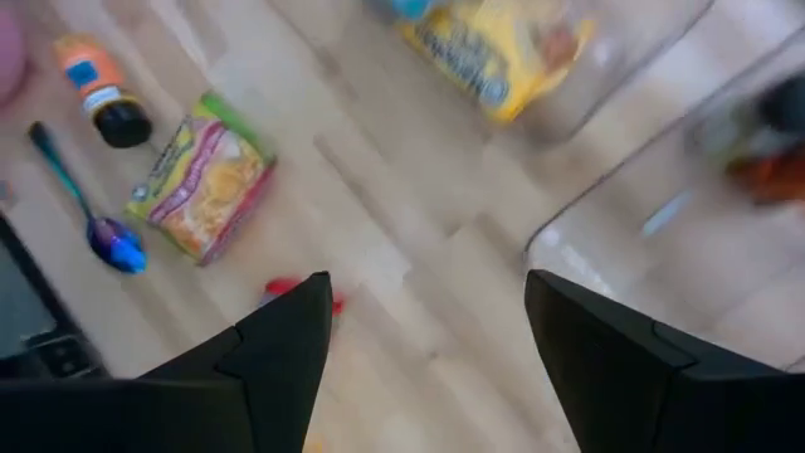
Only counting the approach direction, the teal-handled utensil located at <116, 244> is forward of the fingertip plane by 27.8cm.
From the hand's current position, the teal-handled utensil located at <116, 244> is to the left.
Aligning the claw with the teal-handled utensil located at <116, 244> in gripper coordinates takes 29.6cm left and 10.6cm down.
